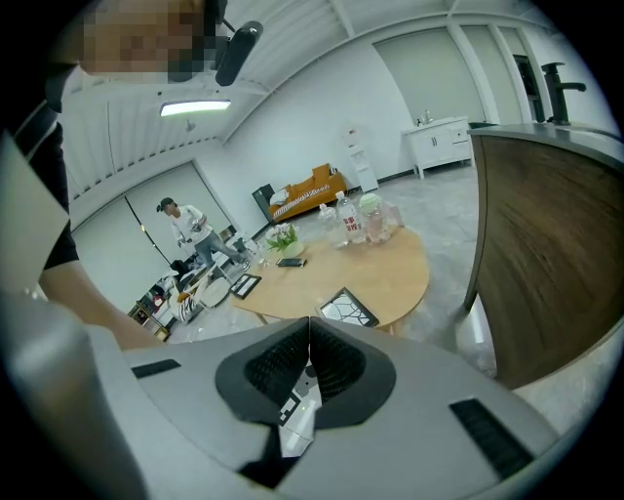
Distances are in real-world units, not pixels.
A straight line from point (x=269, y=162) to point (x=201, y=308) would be 3.4 m long.
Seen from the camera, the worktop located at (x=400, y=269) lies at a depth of 0.4 m.
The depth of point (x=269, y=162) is 3.3 m.
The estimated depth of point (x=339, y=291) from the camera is 0.4 m.
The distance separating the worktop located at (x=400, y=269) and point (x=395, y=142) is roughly 2.9 m.
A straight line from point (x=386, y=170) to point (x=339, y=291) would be 3.0 m long.
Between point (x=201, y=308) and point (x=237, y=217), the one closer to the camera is point (x=201, y=308).
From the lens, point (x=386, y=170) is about 2.5 m away.
